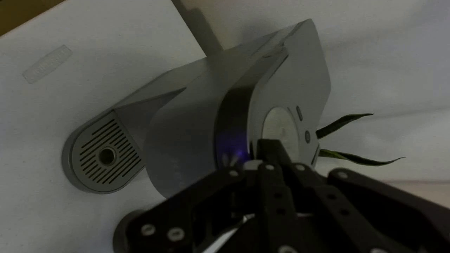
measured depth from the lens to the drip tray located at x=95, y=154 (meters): 0.373
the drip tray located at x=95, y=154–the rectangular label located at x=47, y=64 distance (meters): 0.138
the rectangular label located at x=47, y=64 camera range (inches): 14.0
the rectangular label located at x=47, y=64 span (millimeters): 74
